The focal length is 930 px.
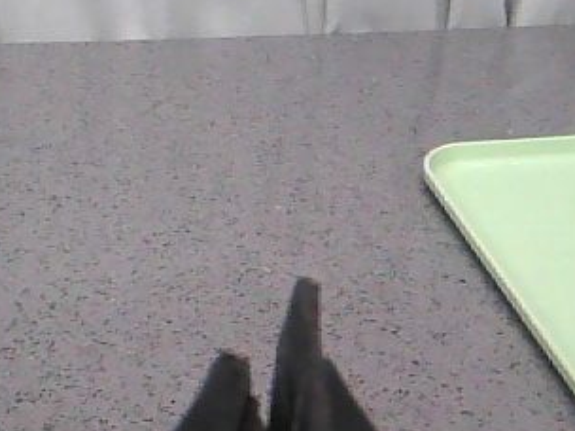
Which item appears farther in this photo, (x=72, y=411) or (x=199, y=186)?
(x=199, y=186)

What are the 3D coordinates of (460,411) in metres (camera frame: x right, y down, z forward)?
(0.071, 0.080, 0.380)

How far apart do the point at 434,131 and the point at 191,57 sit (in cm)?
20.6

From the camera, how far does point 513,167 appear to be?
22.19 inches

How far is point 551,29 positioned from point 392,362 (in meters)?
0.49

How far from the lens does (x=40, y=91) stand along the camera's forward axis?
64.3 cm

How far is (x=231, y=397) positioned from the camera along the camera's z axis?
0.11 m

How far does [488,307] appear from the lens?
1.454ft

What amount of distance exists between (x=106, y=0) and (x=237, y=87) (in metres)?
0.14

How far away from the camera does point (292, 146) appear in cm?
58.6

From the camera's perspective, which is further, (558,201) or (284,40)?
(284,40)

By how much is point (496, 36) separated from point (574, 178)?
258 millimetres

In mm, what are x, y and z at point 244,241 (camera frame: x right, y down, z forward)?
(-22, 13, 486)

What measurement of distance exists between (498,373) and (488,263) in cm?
7.3

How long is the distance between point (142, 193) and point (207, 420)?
1.419 feet

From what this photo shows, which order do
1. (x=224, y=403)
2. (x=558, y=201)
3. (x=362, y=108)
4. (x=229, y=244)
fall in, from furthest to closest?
(x=362, y=108), (x=558, y=201), (x=229, y=244), (x=224, y=403)

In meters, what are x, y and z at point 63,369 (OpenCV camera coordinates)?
(-0.095, 0.065, 0.394)

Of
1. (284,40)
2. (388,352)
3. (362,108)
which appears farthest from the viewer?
(284,40)

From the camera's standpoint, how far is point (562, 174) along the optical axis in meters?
0.56

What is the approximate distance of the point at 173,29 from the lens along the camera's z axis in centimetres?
74.2

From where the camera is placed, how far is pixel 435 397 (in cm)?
38.6

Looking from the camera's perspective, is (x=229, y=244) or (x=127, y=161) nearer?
(x=229, y=244)

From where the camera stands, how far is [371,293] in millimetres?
450
